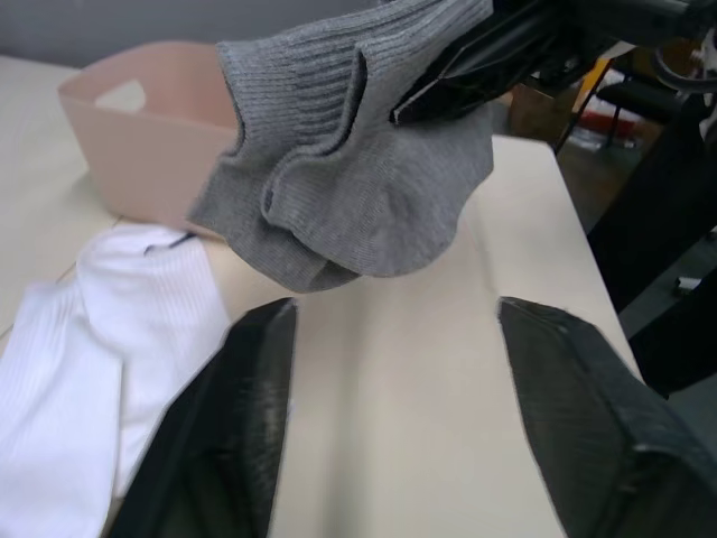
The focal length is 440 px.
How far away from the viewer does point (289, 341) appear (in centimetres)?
9.2

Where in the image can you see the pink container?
(139,135)

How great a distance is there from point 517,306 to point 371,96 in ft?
0.26

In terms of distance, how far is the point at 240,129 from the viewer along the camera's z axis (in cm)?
13.8

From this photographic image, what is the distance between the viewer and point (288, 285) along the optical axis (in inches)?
6.60

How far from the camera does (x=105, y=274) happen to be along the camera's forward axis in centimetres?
30.2

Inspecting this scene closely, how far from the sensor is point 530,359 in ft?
0.28

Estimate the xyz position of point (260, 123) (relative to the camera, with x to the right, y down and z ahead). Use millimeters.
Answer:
(-30, -44, 135)

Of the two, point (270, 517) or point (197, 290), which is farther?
point (197, 290)

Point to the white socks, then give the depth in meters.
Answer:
(100,348), 0.255 meters

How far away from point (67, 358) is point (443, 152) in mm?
235

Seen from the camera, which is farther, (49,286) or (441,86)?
(49,286)

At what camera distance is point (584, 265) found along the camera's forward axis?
1.245 feet

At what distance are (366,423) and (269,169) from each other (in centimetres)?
15.6

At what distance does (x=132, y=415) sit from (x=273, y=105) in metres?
0.18

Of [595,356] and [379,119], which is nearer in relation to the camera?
[595,356]

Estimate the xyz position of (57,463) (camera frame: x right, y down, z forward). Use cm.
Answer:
(-14.2, 9.2, 20.6)

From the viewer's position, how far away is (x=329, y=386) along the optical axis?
0.856 feet

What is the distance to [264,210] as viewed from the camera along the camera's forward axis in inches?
5.89
